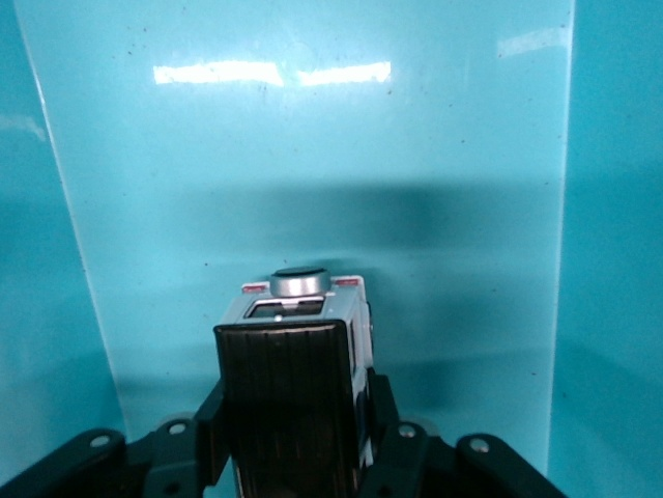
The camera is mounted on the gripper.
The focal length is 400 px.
Operator: Give the depth of the point at (319, 309) relative to the camera.
Options: 28.9 centimetres | 19.7 centimetres | 13.4 centimetres
Robot: 13.4 centimetres
Operator: What depth does the camera see the toy car at (296, 390) at?
Options: 12.6 centimetres | 6.1 centimetres
Robot: 12.6 centimetres
Operator: Checking: how far is the point at (505, 301) from my camera right now?
Options: 7.7 centimetres | 18.8 centimetres | 12.0 centimetres
Robot: 18.8 centimetres
Operator: How far is the point at (101, 193) from me, looking through this camera?
Options: 10.9 centimetres | 17.9 centimetres | 29.2 centimetres
Robot: 17.9 centimetres
Operator: what's the real distance the point at (185, 28) to the toy car at (296, 390)
Options: 20.7 centimetres | 14.6 centimetres | 10.3 centimetres
Robot: 14.6 centimetres
Operator: Estimate the true distance between the point at (505, 301) and the point at (102, 269).
Options: 2.1 centimetres | 19.1 centimetres | 4.3 centimetres | 9.1 centimetres
Robot: 19.1 centimetres
